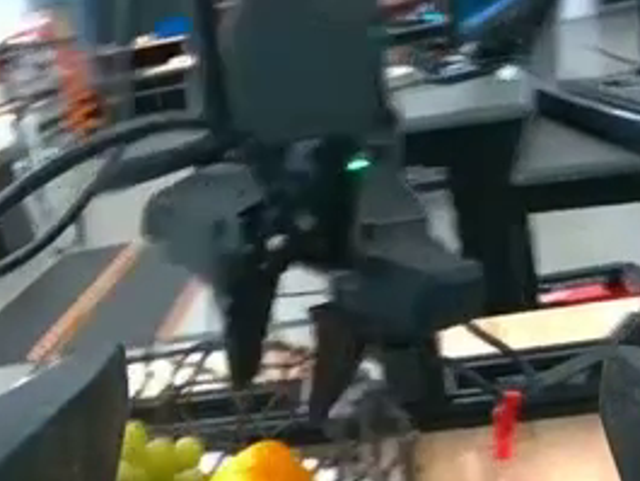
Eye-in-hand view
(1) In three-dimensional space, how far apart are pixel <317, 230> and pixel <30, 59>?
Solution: They're about 486.2 centimeters apart.
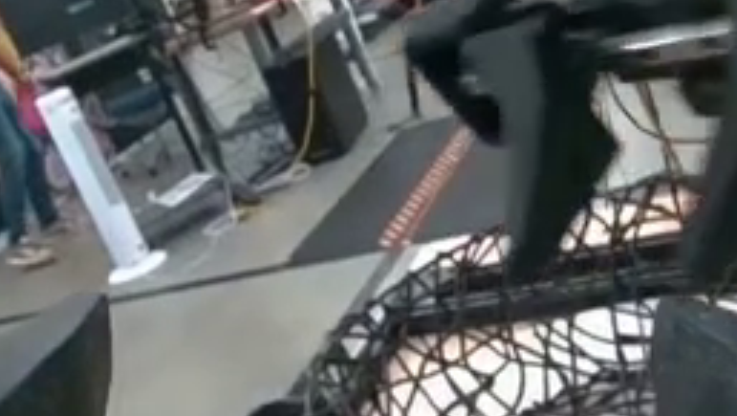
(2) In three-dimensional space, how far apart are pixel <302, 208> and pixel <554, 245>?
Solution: They're about 375.8 centimeters apart.
